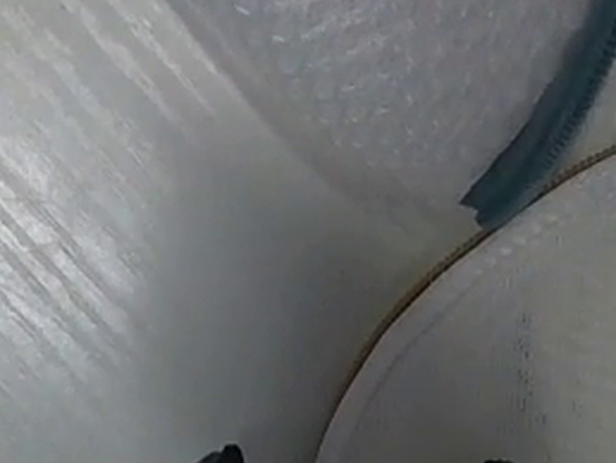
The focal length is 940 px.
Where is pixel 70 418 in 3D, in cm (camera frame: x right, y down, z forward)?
(-3.9, 3.1, 15.4)

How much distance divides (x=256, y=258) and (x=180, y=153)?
20 millimetres

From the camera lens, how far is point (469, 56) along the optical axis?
10.9cm

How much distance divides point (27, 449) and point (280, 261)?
2.05 inches

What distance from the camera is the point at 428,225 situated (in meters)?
0.151

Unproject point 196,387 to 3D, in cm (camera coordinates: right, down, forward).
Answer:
(-1.8, 2.6, 15.4)

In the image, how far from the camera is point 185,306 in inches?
6.00

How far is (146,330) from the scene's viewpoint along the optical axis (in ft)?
0.501

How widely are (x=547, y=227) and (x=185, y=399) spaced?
65mm

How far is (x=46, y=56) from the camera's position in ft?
0.485

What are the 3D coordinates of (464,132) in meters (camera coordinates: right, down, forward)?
(0.019, -0.012, 0.115)

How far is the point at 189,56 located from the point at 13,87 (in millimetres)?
27

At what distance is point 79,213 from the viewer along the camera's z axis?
150 millimetres

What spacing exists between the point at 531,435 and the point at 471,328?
20 millimetres

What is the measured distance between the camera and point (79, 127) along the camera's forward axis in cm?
14.9

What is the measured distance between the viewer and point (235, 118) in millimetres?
149

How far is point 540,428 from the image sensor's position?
0.141m

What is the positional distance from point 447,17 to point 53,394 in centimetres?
8.9
